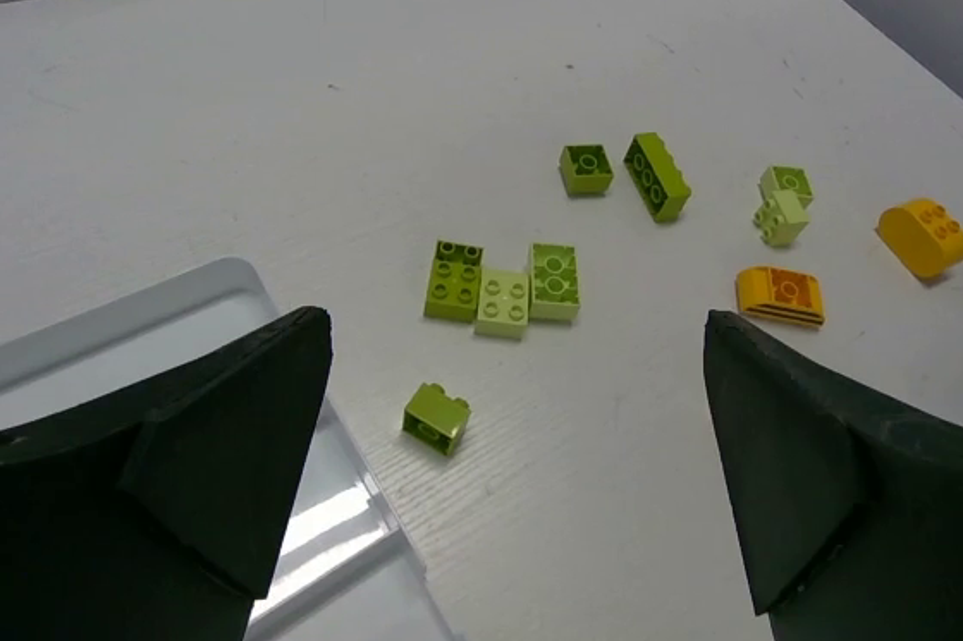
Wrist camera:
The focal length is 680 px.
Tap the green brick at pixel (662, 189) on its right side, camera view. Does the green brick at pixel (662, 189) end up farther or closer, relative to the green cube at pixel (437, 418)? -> closer
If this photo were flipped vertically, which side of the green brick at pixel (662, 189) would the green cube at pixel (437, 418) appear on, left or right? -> left
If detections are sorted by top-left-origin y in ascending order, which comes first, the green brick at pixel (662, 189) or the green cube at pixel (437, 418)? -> the green brick
